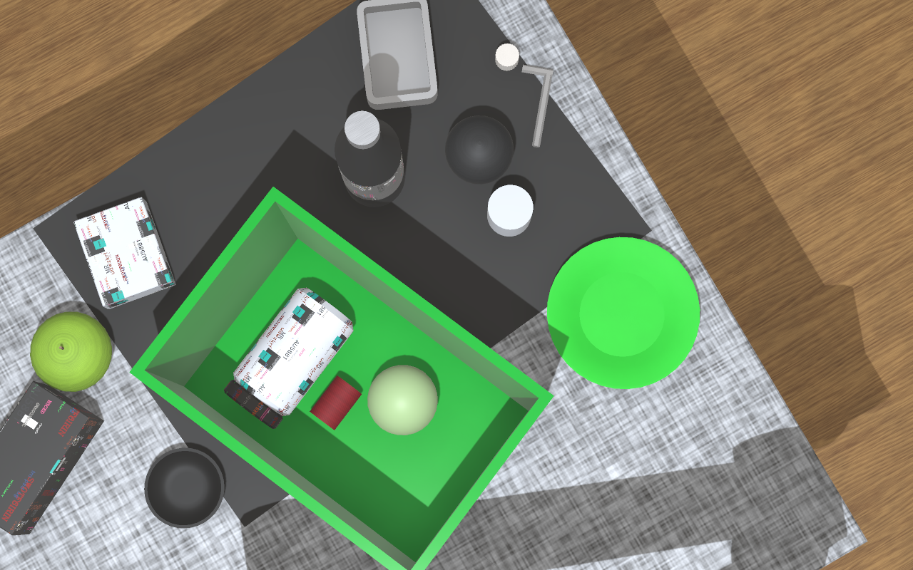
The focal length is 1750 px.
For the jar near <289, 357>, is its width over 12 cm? nope
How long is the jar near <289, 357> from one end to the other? 12 cm
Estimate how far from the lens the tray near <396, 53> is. 174 cm
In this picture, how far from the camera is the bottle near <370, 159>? 156 cm
